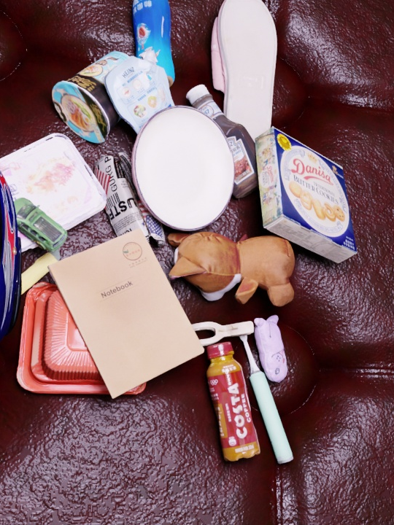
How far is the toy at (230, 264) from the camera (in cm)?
105.3
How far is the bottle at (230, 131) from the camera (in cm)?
111.7
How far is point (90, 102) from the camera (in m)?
0.999
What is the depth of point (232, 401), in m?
0.996
